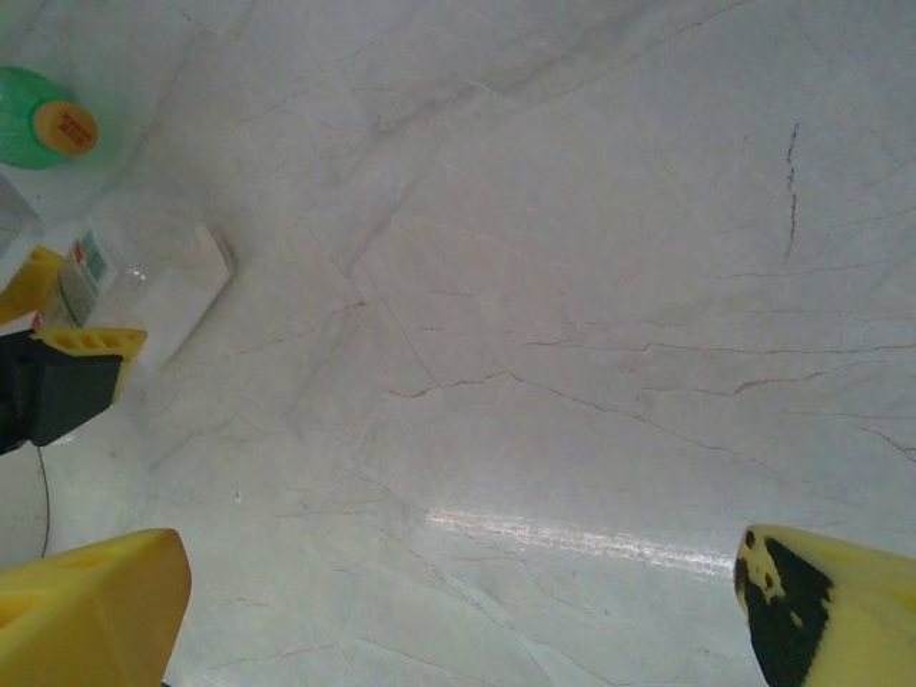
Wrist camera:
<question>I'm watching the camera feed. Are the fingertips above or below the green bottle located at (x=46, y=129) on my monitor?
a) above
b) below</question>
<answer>b) below</answer>
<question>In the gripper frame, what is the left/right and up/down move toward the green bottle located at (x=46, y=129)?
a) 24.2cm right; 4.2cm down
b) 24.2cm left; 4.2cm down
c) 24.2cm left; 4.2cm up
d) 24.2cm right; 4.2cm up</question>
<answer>c) 24.2cm left; 4.2cm up</answer>
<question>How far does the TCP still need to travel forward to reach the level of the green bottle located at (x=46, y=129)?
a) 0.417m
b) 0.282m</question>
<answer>b) 0.282m</answer>
